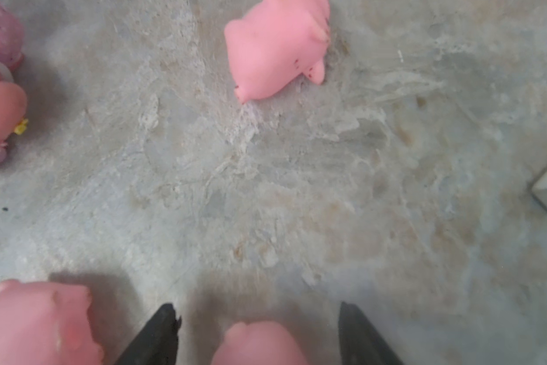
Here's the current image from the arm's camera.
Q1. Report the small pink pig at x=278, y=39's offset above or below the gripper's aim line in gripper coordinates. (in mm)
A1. Up 75 mm.

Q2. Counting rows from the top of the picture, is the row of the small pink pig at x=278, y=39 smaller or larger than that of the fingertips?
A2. Smaller.

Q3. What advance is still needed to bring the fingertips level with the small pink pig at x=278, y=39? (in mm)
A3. 47 mm.

